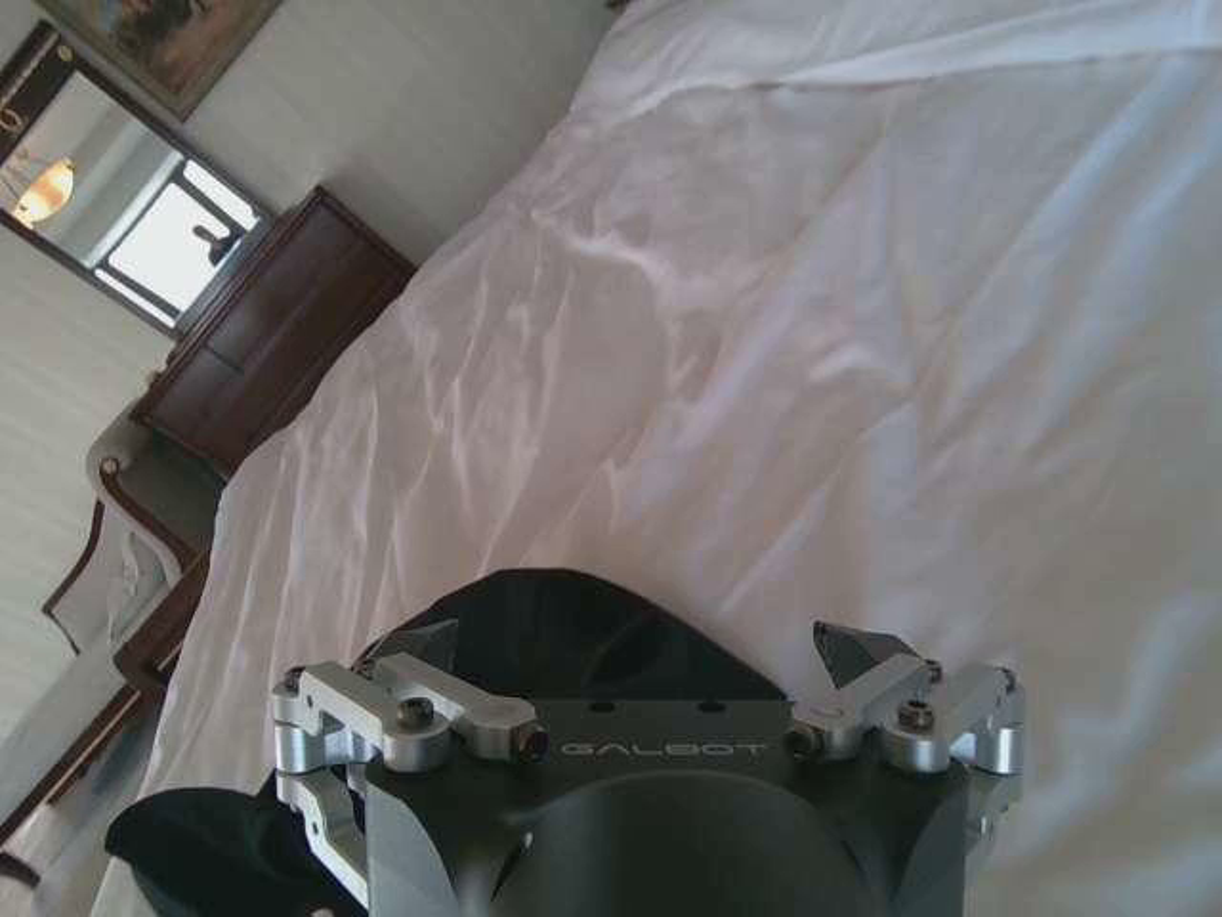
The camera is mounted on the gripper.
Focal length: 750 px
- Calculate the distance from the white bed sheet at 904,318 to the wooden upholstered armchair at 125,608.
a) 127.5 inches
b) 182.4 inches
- a)
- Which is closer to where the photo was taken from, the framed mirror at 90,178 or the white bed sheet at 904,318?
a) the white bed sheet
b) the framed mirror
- a)
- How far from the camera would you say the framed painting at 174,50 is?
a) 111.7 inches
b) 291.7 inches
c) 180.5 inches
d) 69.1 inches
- a)
